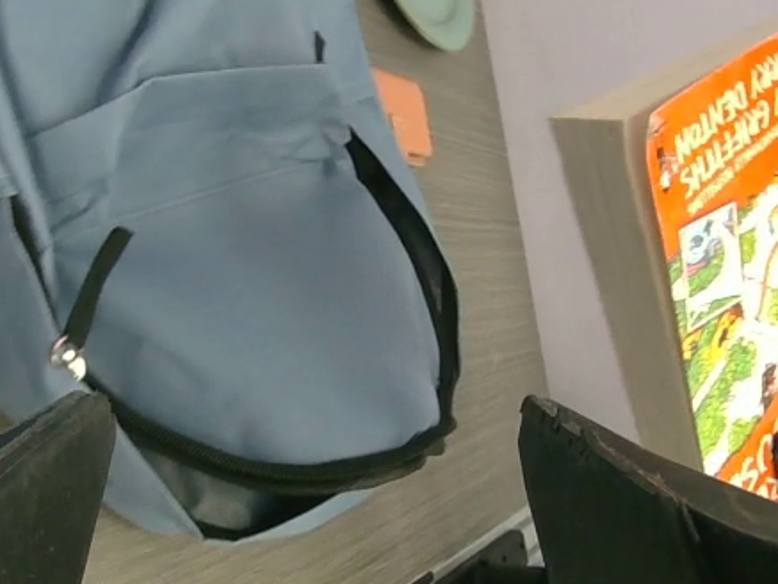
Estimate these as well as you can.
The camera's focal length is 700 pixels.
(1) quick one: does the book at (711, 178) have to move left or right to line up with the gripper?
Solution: left
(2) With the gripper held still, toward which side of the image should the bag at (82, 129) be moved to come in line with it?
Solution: right
